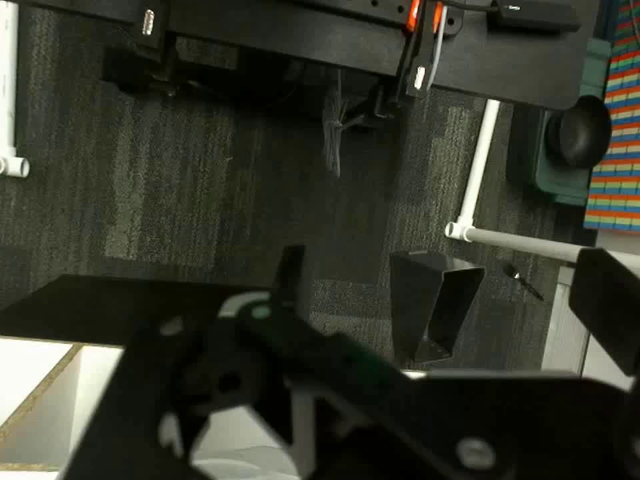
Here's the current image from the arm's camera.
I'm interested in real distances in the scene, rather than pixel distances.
[request] How far off is point (119, 91) from point (238, 131)?
[reply] Straight-line distance, point (238, 131) to point (119, 91): 0.26 m.
[request] How far off is point (417, 325) from point (364, 137)?
[reply] Straight-line distance, point (364, 137) to point (417, 325): 0.48 m.
[request] How far off is point (391, 204) from point (297, 189)?
[reply] Straight-line distance, point (297, 189) to point (391, 204): 0.25 m.
